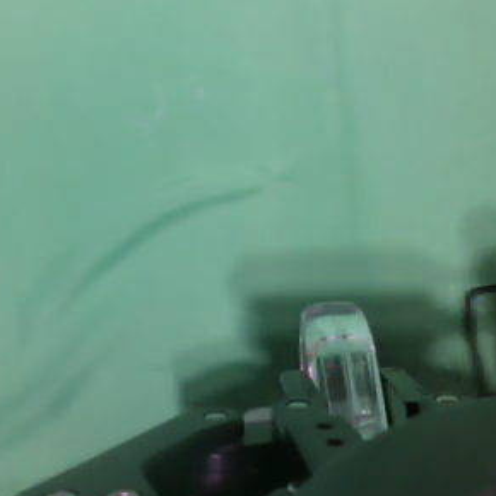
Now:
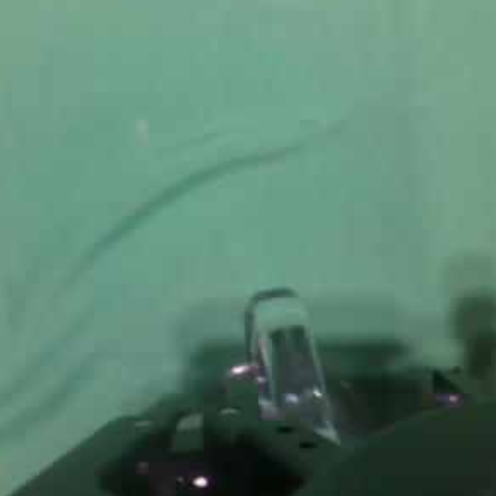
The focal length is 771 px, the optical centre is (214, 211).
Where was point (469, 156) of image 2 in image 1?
[406, 197]
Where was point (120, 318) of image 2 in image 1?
[112, 338]
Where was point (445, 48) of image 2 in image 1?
[384, 105]
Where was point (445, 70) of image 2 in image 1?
[384, 124]
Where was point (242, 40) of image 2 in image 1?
[209, 102]
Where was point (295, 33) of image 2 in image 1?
[254, 95]
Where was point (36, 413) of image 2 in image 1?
[44, 416]
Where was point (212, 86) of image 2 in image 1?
[185, 142]
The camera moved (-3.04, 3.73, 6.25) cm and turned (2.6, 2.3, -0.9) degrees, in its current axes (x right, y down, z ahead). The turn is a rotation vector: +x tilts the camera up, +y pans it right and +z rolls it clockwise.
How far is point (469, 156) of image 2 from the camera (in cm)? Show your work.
Match in image 1: (406, 197)
Lens distortion: small
Corrected for the turn = (406, 197) rotated by (-2.6, -2.3, 0.9) degrees = (373, 235)
Disparity in x = 373 - 469 = -96 px
Pixels from centre = 373 - 214 = 159 px
Depth = (focal length × move right - pixels from centre × move ahead) / disparity = (771 × (-3.04) - 159 × 6.25) / (-96) = (-2343.84 - 993.75) / (-96) = -3337.59 / (-96) = 34.8 cm
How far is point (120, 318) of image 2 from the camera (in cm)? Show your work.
Match in image 1: (112, 338)
Lens distortion: small
Corrected for the turn = (112, 338) rotated by (-2.6, -2.3, 0.9) degrees = (77, 373)
Disparity in y = 373 - 318 = 55 px
Pixels from centre = 373 - 211 = 162 px
Depth = (focal length × move down - pixels from centre × move ahead) / disparity = (771 × 3.73 - 162 × 6.25) / 55 = (2875.83 - 1012.5) / 55 = 1863.33 / 55 = 33.9 cm
